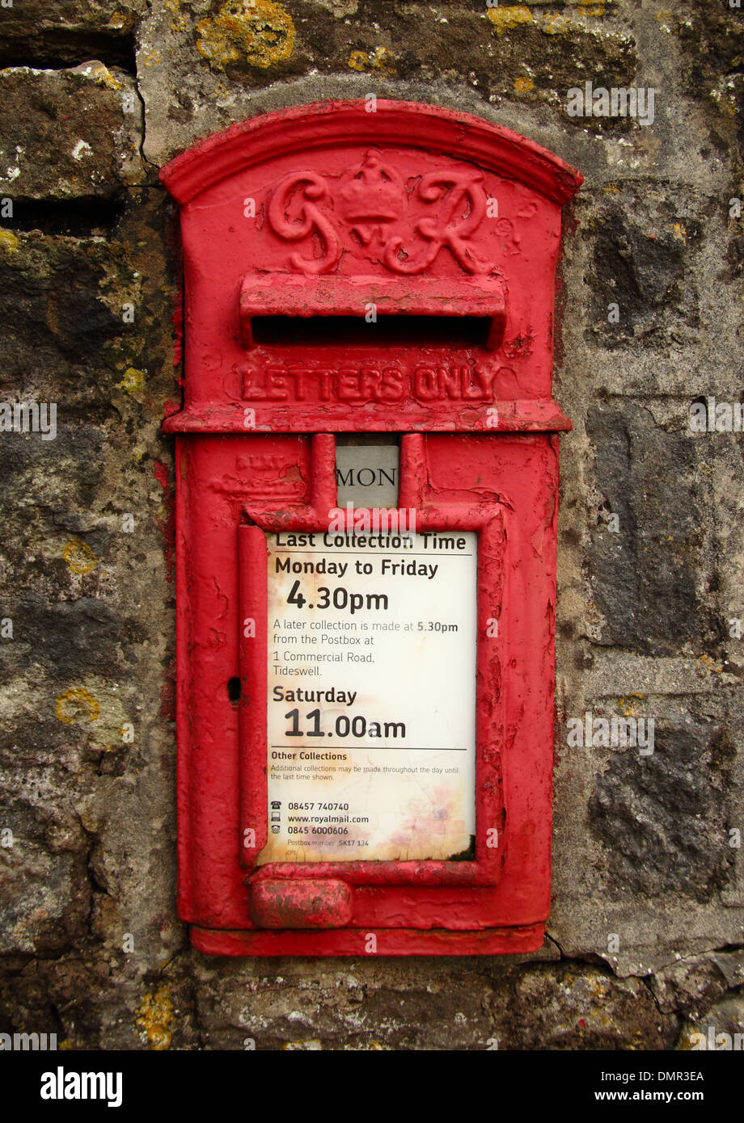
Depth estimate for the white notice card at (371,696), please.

The white notice card at (371,696) sits about 0.548 metres away.

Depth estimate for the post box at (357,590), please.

The post box at (357,590) sits about 0.545 metres away.

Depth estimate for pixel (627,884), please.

Pixel (627,884) sits about 0.586 metres away.

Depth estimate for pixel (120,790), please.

Pixel (120,790) sits about 0.581 metres away.

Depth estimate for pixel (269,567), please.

Pixel (269,567) sits about 0.543 metres away.

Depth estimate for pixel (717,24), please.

Pixel (717,24) sits about 0.572 metres away.

